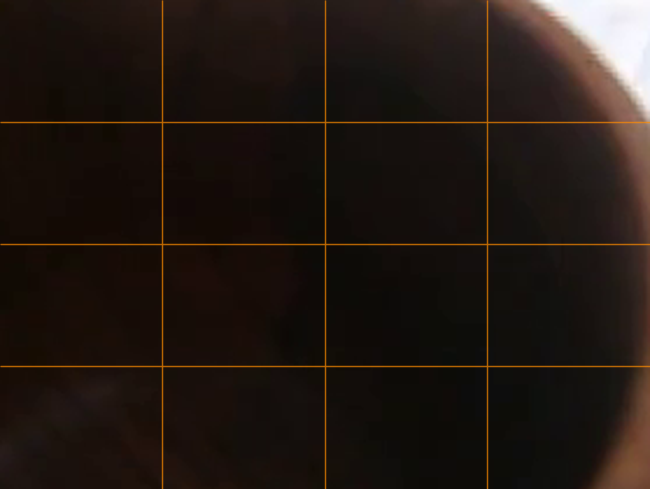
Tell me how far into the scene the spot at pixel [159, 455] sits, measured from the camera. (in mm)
126
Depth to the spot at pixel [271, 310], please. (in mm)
132
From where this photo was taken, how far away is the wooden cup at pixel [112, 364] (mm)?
129
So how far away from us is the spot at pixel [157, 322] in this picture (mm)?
130
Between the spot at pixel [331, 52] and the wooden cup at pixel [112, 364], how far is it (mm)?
44
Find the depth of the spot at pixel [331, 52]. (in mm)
111
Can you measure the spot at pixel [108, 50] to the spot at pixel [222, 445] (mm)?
46
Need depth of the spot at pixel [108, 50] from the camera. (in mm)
110
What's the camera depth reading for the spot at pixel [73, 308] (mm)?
127
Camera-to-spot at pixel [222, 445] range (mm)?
128
